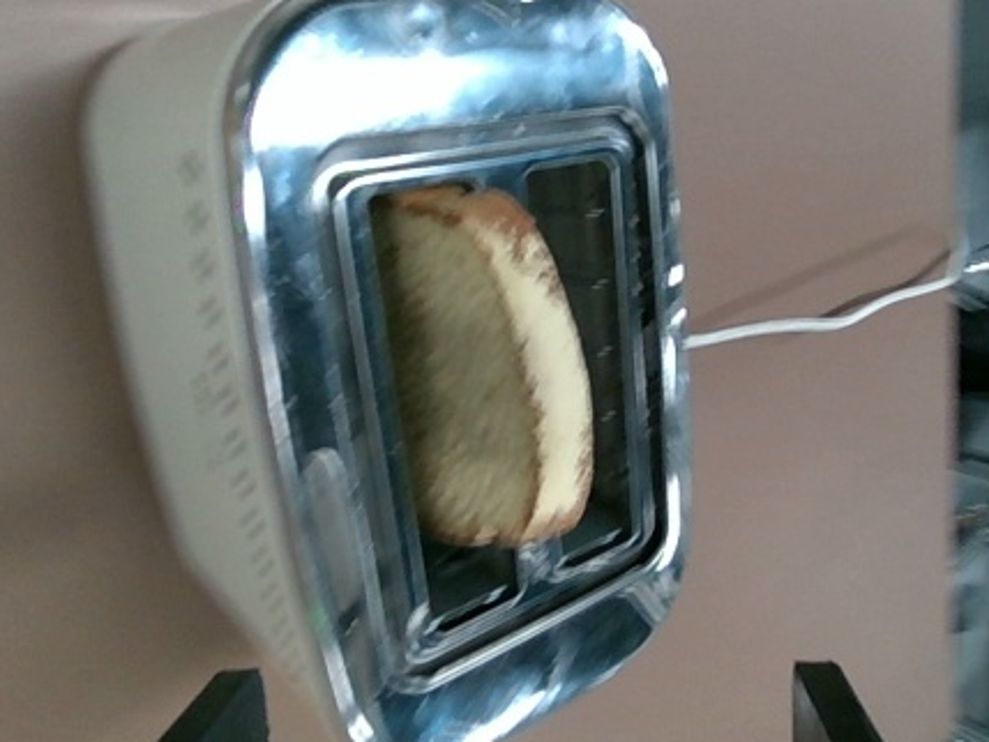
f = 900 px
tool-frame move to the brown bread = left 1.8 cm, up 4.7 cm, forward 8.5 cm
